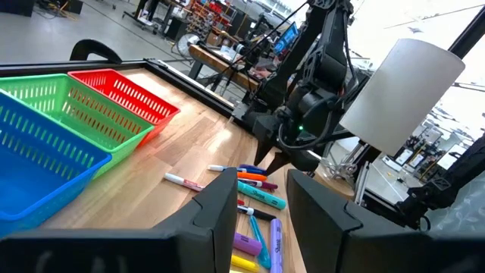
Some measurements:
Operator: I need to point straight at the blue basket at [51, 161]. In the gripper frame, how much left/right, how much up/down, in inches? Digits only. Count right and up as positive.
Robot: -8.8, -2.4
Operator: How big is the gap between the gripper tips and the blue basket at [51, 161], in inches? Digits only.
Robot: 10.8
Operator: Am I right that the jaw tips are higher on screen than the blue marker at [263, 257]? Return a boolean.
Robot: True
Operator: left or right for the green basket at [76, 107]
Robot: left
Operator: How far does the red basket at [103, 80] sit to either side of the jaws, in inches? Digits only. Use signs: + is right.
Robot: -10.6
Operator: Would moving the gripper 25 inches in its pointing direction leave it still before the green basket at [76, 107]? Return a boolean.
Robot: False
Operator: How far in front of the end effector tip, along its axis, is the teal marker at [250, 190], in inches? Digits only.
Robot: 11.5
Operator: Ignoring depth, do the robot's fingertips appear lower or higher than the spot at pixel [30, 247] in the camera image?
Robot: Higher
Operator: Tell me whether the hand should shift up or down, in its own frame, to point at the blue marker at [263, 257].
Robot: down
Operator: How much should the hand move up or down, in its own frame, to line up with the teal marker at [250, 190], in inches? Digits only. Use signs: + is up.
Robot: -7.4
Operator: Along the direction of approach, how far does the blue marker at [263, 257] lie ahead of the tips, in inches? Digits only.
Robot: 6.2
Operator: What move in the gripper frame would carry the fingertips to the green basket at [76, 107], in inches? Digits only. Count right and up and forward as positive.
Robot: -10.3, -1.0, 10.2
